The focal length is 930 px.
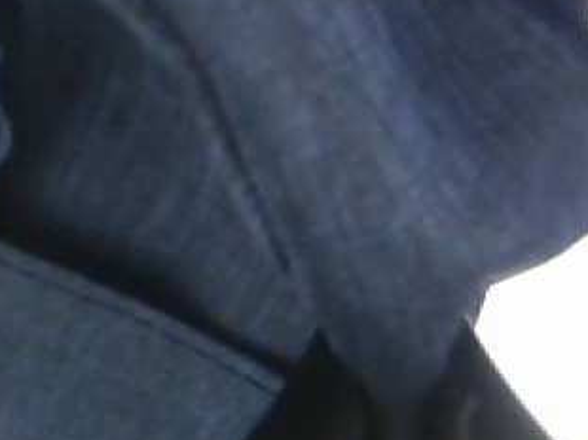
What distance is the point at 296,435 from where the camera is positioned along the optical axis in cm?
8.9

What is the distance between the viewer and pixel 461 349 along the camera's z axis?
0.345ft

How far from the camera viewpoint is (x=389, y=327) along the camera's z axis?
4.04 inches

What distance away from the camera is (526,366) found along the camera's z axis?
0.28 metres

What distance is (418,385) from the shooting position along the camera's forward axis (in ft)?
0.32

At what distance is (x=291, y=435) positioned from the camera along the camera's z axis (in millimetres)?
89
